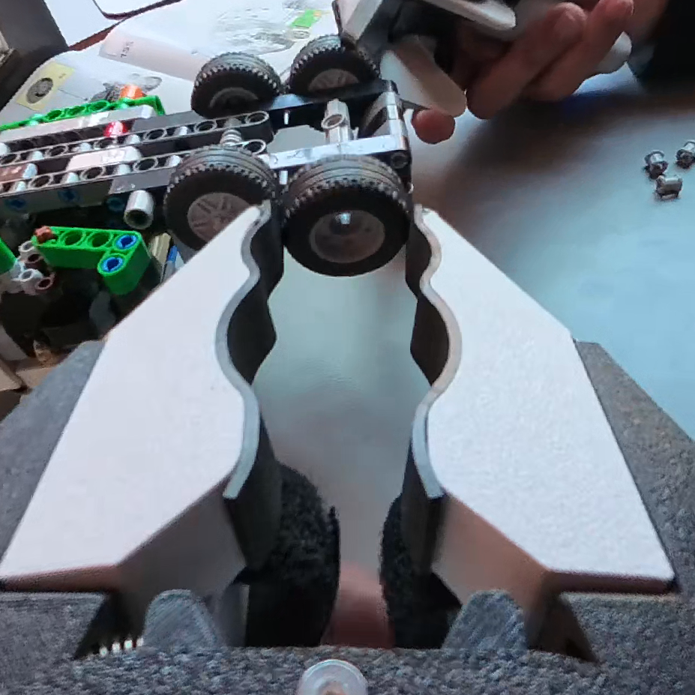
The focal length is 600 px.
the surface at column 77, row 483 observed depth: 7.4 centimeters
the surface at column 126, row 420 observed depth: 8.2 centimeters
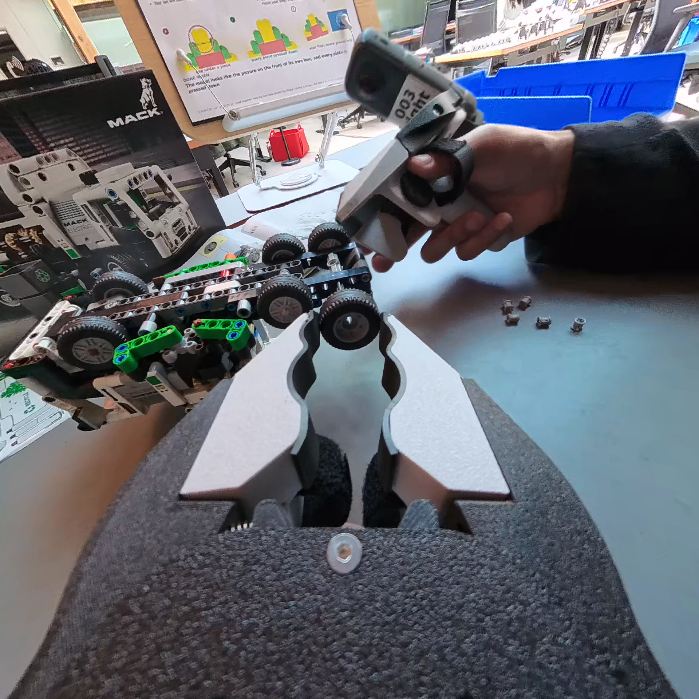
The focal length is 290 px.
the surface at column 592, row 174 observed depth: 22.3 centimeters
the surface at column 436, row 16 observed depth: 359.5 centimeters
